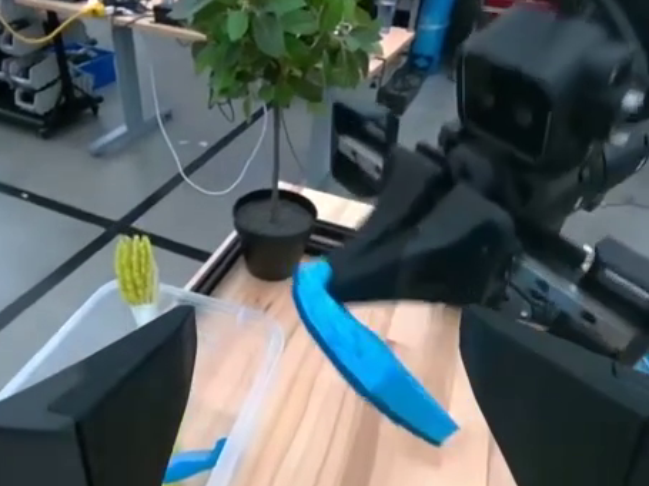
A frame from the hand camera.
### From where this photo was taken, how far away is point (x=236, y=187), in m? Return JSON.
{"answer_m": 2.50}

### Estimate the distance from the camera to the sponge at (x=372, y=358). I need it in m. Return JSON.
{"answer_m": 0.15}

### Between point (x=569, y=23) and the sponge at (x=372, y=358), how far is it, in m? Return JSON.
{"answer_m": 0.15}

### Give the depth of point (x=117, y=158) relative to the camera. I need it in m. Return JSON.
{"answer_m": 2.59}

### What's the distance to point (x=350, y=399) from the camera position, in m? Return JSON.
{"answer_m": 0.54}

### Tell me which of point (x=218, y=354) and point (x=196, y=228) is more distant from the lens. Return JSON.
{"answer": "point (x=196, y=228)"}

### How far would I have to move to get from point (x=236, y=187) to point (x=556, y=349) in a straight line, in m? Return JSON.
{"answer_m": 2.50}

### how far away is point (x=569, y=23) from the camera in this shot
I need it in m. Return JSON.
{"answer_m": 0.18}

